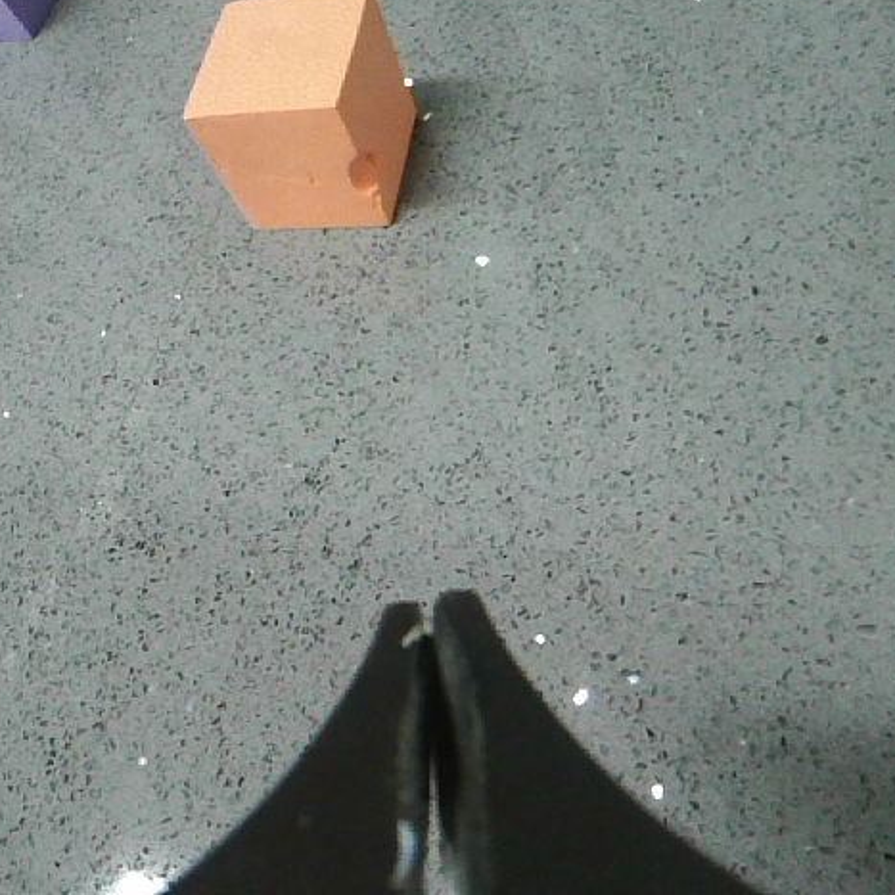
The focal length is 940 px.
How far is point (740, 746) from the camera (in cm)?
24.5
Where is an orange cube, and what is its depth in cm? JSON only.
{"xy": [299, 108], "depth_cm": 32.1}
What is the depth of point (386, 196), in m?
0.361
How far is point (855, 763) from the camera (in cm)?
23.5
